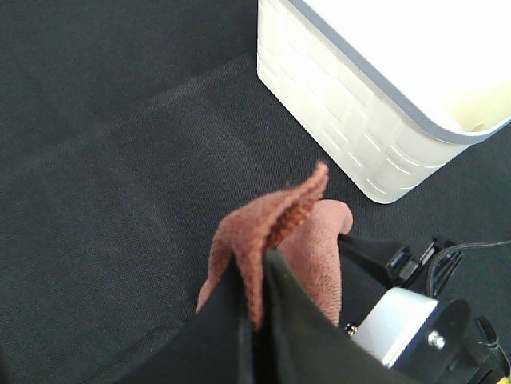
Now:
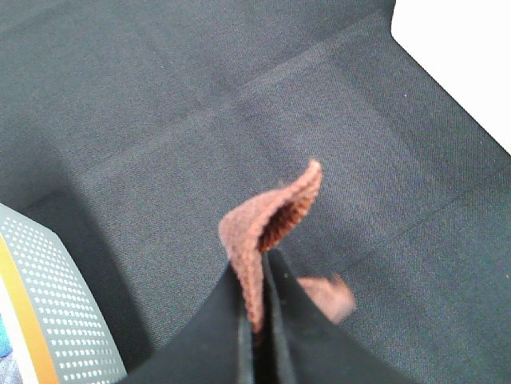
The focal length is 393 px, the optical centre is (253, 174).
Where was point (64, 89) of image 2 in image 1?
out of view
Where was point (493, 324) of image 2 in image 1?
hidden
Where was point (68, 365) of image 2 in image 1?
out of view
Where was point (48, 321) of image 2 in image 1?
out of view
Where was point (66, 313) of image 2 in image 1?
out of view
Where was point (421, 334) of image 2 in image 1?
hidden
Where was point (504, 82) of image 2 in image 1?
[337, 118]
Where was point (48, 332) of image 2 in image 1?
out of view
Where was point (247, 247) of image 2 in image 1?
moved
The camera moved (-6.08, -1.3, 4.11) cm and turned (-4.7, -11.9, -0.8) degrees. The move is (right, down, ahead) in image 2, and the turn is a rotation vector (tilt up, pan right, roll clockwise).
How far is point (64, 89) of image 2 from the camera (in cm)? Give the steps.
In image 1: out of view, so can't triangulate
Depth by eye ≈ 61.4 cm
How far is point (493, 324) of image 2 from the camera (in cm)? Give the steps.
In image 1: hidden, so can't triangulate
Depth by eye ≈ 42.9 cm
